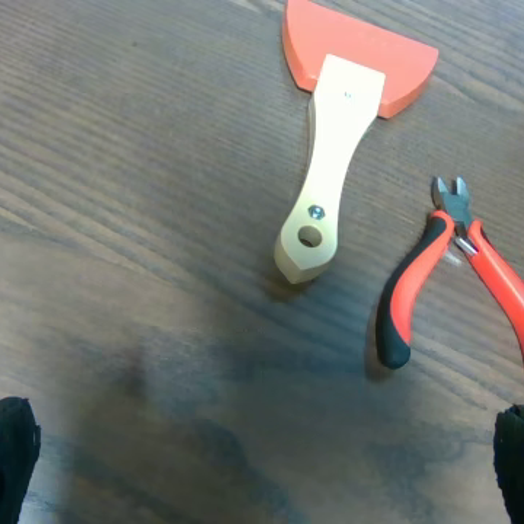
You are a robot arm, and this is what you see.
the cream handle located at 350,85 relative to the jaws, all three axes please 4.2 cm right, 4.8 cm up and 18.7 cm forward
